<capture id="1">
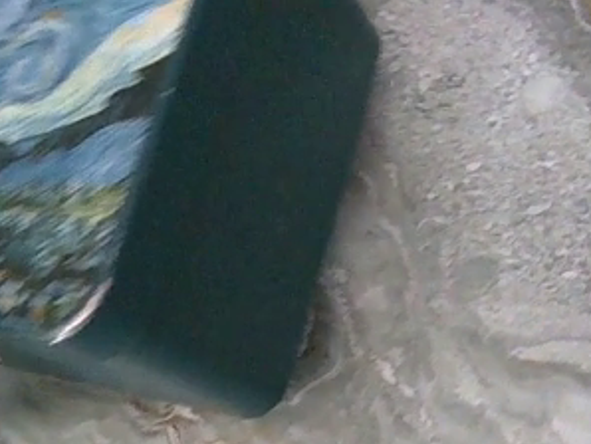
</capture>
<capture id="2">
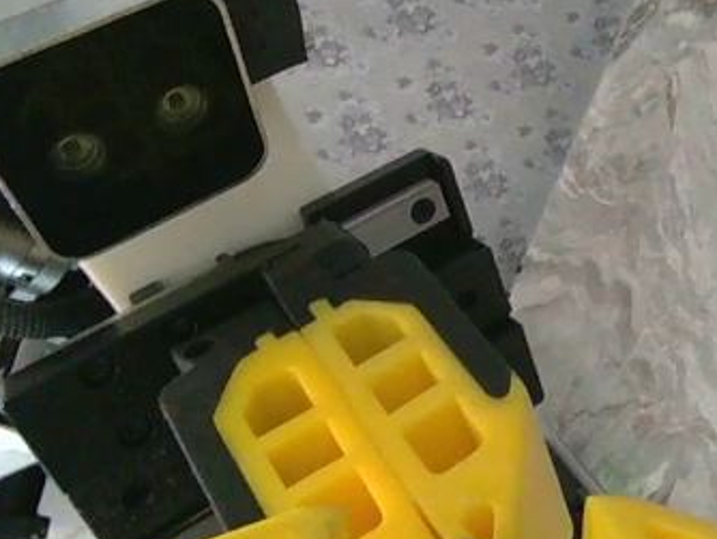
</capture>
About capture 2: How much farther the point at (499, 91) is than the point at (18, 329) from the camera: 550 mm.
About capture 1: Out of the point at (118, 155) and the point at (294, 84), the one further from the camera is the point at (294, 84).
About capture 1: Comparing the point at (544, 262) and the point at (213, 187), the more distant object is the point at (544, 262).
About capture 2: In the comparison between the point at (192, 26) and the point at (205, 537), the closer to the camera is the point at (192, 26).
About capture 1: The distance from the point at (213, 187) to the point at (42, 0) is 77 mm.
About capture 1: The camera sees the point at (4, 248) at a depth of 171 mm.
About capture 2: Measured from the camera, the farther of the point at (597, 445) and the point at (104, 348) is the point at (597, 445).
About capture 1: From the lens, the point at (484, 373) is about 203 mm away.
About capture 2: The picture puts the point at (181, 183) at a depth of 149 mm.
